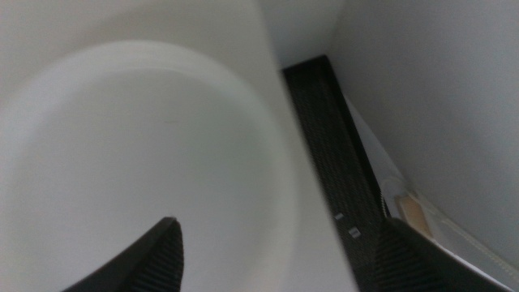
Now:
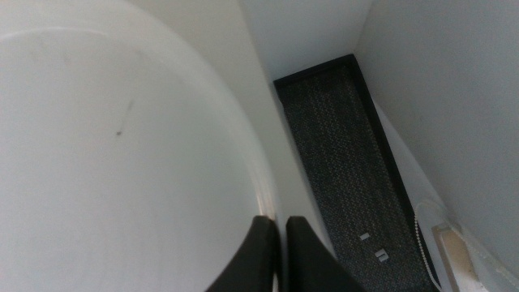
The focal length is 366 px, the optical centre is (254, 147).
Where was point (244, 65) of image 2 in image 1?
[259, 54]
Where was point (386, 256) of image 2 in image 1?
[358, 233]
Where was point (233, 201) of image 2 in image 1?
[254, 140]
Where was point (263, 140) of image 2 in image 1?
[271, 101]
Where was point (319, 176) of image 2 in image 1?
hidden
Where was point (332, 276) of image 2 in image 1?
on the gripper
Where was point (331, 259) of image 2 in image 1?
on the gripper
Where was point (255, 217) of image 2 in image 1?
on the gripper
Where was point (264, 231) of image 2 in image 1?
on the gripper
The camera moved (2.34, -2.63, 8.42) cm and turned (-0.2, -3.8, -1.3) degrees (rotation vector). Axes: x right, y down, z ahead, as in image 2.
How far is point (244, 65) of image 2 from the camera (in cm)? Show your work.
Match in image 1: (259, 54)
Lens distortion: small
With the camera's turn undone = (259, 54) rotated by (0.2, 3.8, 1.3) degrees = (285, 53)
Disparity in x = 285 - 244 = 41 px
Pixels from centre = 285 - 254 = 31 px
Depth = (focal length · move right - pixels from centre · move ahead) / disparity = (366 · 2.34 - 31 · 8.42) / 41 = (856.44 - 261.02) / 41 = 595.42 / 41 = 14.5 cm
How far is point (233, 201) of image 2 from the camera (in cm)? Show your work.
Match in image 1: (254, 140)
Lens distortion: small
With the camera's turn undone = (254, 140) rotated by (0.2, 3.8, 1.3) degrees = (278, 139)
Disparity in y = 139 - 201 = -62 px
Pixels from centre = 139 - 147 = -8 px
Depth = (focal length · move down - pixels from centre · move ahead) / disparity = (366 · (-2.63) - (-8) · 8.42) / (-62) = (-962.58 - (-67.36)) / (-62) = -895.22 / (-62) = 14.4 cm
